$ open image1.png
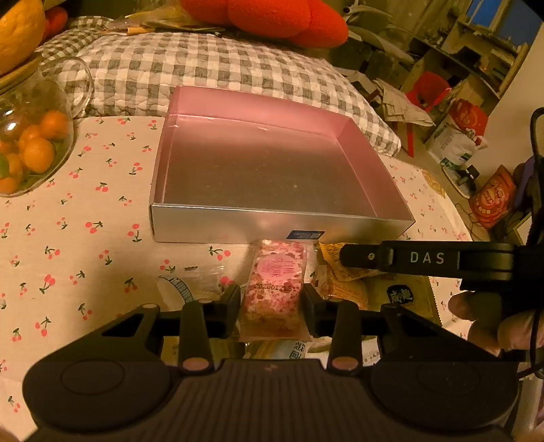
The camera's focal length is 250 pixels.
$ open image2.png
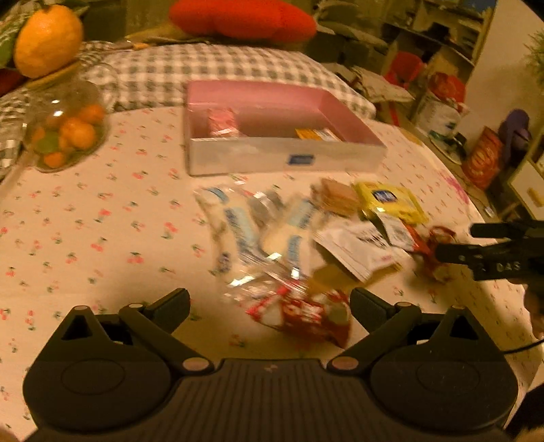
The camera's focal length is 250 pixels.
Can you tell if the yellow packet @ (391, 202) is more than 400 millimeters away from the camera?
no
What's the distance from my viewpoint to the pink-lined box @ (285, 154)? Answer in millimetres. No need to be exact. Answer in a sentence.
The camera is 274 millimeters from the pink-lined box @ (285, 154).
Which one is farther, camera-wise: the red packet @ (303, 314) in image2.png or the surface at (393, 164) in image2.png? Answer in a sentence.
I think the surface at (393, 164) in image2.png.
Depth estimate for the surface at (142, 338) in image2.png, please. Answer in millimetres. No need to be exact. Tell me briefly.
Depth: 68 millimeters.
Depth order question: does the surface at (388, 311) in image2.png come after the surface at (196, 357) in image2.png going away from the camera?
yes
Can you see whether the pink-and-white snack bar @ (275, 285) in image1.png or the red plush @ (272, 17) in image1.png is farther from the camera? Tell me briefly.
Probably the red plush.
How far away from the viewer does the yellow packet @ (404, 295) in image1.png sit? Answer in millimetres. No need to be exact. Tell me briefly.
Roughly 204 millimeters from the viewpoint.
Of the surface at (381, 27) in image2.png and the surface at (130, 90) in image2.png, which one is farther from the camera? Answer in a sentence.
That would be the surface at (381, 27) in image2.png.
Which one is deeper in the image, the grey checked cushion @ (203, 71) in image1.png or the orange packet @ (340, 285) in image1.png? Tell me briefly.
The grey checked cushion.
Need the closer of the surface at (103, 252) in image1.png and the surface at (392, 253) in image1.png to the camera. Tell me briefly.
The surface at (392, 253) in image1.png, it seems.
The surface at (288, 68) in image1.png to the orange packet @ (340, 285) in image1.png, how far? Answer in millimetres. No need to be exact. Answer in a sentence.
They're about 325 millimeters apart.
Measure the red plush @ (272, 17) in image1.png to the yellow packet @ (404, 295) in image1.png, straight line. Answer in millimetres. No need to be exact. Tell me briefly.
approx 438 millimeters
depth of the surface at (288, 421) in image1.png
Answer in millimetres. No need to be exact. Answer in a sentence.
It's 40 millimeters away.
